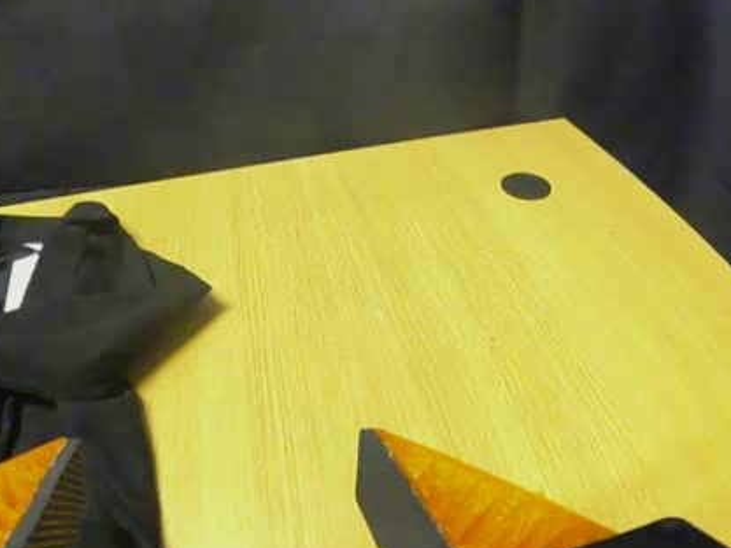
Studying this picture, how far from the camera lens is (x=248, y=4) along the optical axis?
58.3 cm

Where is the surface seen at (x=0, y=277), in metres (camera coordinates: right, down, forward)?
(-0.332, 0.006, 0.456)

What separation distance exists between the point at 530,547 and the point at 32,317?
1.353 feet

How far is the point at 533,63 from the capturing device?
670 millimetres

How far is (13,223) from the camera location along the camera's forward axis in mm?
544

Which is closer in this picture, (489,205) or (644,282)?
(644,282)

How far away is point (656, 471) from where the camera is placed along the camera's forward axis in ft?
1.032

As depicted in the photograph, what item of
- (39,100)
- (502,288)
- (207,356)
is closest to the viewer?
(207,356)

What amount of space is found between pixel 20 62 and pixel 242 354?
0.517m

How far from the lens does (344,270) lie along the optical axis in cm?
48.4

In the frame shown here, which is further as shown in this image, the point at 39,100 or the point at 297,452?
the point at 39,100

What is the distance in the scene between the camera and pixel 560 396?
370mm

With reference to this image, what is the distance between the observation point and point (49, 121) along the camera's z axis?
0.632m

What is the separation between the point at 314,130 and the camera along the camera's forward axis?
0.692 meters

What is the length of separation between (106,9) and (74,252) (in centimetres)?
36.1

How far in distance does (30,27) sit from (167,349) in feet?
1.616

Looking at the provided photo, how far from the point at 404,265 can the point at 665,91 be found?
0.546 metres

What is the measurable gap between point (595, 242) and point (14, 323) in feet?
1.640

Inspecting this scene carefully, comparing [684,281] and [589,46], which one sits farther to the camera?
[589,46]

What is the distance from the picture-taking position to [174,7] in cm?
57.1

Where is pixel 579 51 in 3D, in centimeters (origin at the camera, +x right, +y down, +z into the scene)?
(29.6, -31.1, 66.5)

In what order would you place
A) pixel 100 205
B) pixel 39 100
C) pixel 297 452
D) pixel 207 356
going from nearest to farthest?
1. pixel 297 452
2. pixel 207 356
3. pixel 100 205
4. pixel 39 100

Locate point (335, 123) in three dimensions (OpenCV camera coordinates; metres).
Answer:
(-0.030, -0.209, 0.690)
